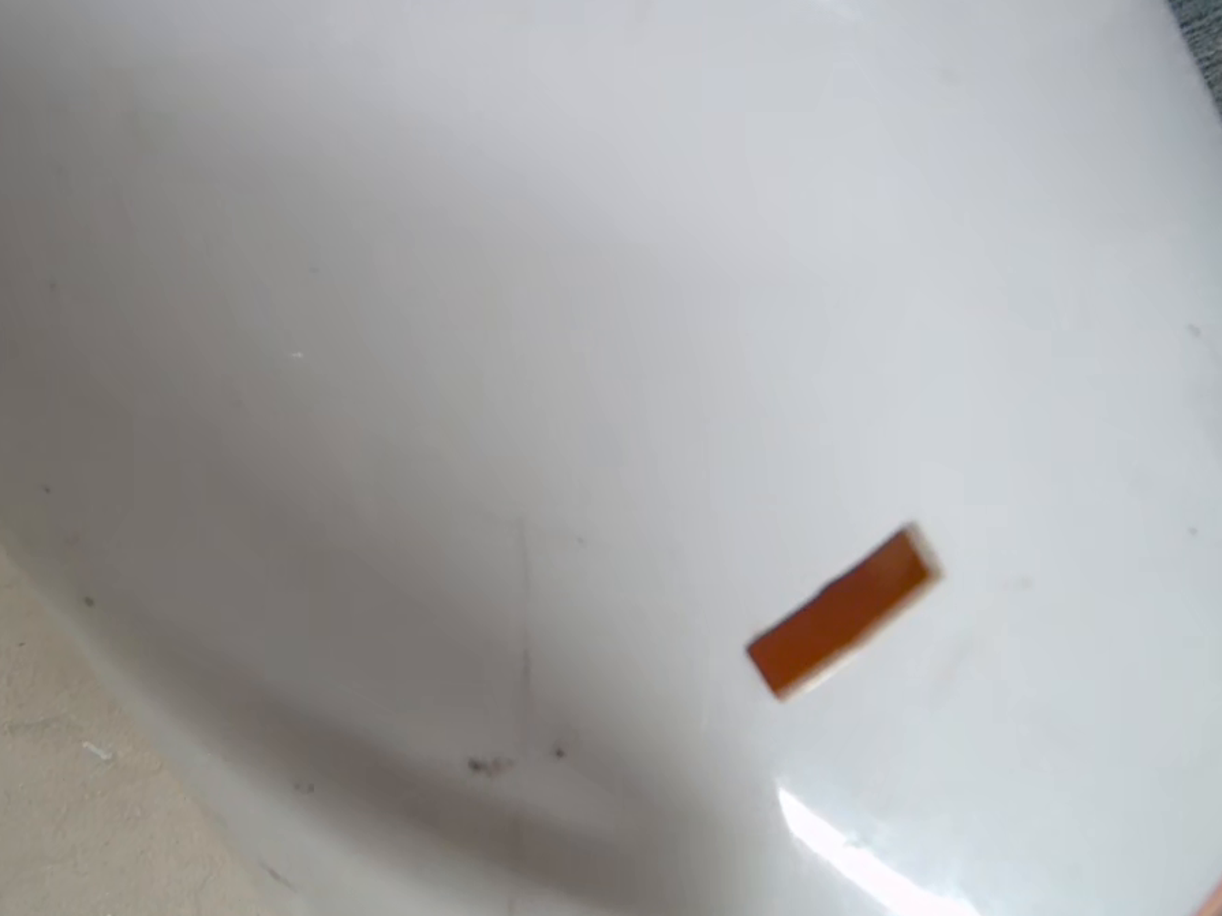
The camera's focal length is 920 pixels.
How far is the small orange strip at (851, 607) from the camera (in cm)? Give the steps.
Real size ≈ 2.2 cm
Opposite edges: (762, 674), (926, 552)
Size in pixels = √((926 - 762)² + (674 - 552)²) = 204 px
Depth = focal length · real size / size in pixels = 920 · 2.2 / 204 = 9.9 cm
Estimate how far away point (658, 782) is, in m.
0.105
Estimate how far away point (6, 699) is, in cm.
26.5
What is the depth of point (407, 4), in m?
0.087
